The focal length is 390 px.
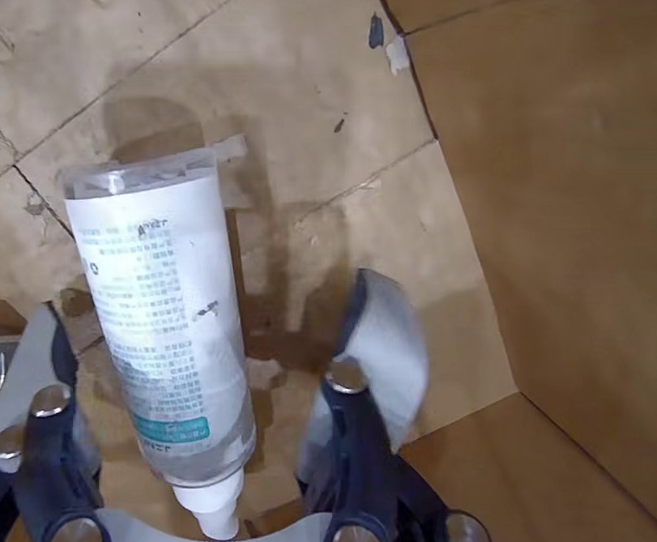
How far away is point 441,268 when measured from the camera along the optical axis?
14.3 centimetres

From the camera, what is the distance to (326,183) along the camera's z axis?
0.122 m

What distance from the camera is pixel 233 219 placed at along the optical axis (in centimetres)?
11.8

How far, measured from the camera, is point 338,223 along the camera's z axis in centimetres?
12.7

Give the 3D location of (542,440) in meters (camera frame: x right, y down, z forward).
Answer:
(0.078, 0.063, 0.159)

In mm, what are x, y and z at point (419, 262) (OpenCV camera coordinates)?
(28, -2, 140)

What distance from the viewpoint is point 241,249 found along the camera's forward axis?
0.400 feet

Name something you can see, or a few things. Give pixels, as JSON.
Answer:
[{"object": "box", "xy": [586, 154]}, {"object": "tube", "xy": [165, 292]}]

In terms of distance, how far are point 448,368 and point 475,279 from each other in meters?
0.038

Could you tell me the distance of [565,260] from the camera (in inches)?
4.09

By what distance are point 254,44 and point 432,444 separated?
16.2cm

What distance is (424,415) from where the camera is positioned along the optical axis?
171 mm

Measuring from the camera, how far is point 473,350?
16.2 cm

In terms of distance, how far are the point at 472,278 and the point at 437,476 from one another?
79 mm
